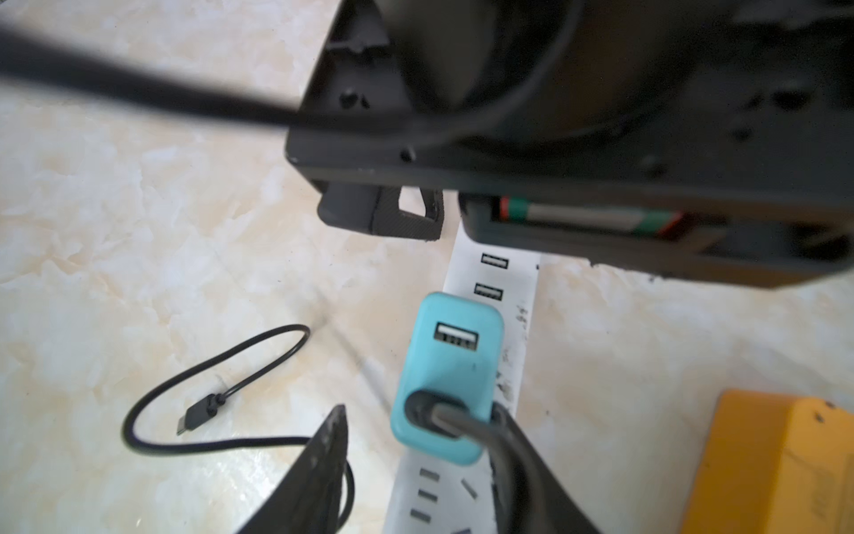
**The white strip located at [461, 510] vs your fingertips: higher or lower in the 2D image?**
In the 2D image, the white strip located at [461, 510] appears lower than the fingertips.

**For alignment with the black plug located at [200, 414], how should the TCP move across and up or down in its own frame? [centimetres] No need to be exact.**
The sideways and vertical offset from the gripper's axis to the black plug located at [200, 414] is 11 centimetres to the left and 4 centimetres down.

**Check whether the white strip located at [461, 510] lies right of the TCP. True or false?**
true

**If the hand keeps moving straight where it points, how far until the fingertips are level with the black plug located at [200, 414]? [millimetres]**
The gripper's remaining advance to be level with the black plug located at [200, 414] is 36 millimetres.

